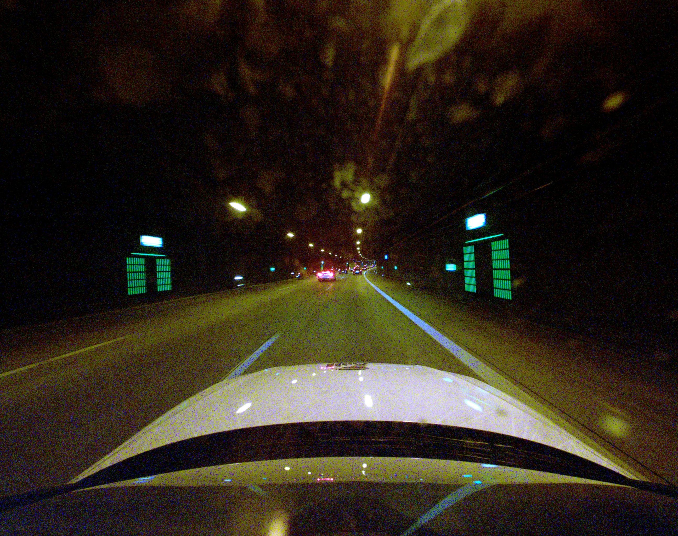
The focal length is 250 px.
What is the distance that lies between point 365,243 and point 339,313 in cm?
3011

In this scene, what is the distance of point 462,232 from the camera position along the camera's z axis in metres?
12.5

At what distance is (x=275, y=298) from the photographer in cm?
1300

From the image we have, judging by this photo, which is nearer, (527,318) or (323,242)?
(527,318)

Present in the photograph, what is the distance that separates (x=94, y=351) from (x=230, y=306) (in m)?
5.61

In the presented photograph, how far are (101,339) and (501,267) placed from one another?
39.0 ft

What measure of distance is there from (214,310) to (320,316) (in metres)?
4.29

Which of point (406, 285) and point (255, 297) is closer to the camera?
point (255, 297)

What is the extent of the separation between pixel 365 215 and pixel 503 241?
10042 millimetres

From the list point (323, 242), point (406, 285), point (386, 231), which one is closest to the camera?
point (406, 285)

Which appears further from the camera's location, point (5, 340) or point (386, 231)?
point (386, 231)

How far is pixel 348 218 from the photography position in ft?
61.1

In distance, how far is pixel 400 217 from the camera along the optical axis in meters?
19.2

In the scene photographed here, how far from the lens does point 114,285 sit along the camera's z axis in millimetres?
11265

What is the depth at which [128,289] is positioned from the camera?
11963 mm

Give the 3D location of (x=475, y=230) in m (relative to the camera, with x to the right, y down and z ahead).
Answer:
(5.79, -1.54, 11.15)

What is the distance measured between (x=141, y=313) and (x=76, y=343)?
149 inches

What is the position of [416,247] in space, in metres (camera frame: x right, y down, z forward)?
(6.13, -1.60, 21.46)

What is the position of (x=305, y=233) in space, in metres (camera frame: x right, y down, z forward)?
(-3.77, -3.23, 24.92)

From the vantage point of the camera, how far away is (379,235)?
2940cm

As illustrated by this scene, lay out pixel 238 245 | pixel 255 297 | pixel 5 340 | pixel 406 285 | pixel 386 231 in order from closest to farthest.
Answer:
pixel 5 340 < pixel 255 297 < pixel 406 285 < pixel 238 245 < pixel 386 231

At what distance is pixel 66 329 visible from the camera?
21.8 feet

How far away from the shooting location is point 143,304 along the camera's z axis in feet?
35.9
